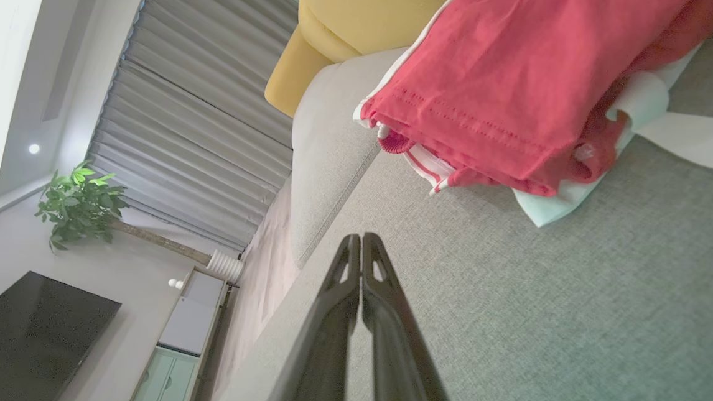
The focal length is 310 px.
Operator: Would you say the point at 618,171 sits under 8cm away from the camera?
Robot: no
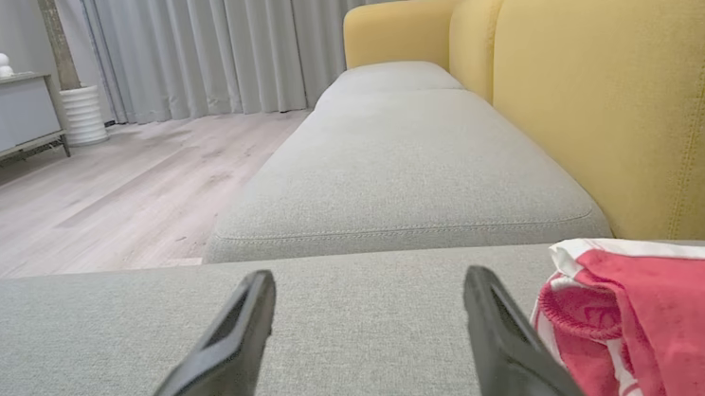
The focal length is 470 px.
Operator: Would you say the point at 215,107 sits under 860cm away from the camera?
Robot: yes
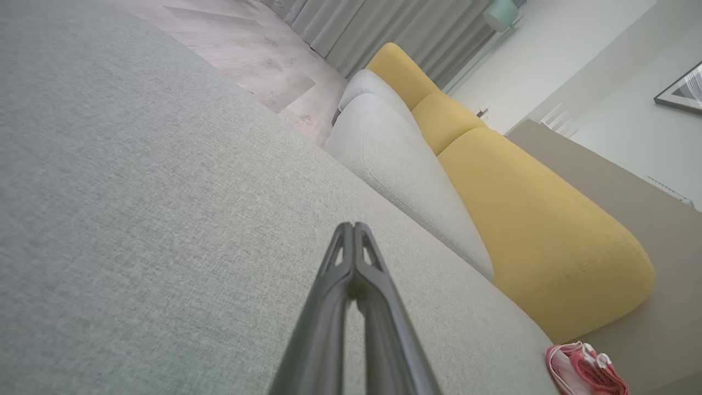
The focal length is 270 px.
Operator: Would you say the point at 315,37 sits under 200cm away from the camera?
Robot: no
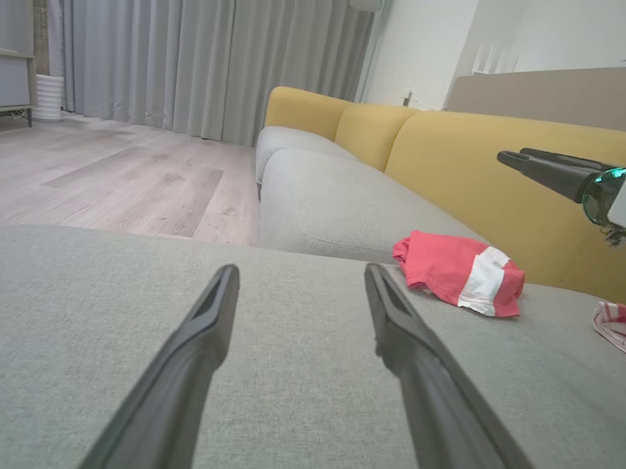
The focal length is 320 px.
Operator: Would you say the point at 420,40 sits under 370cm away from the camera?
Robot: yes
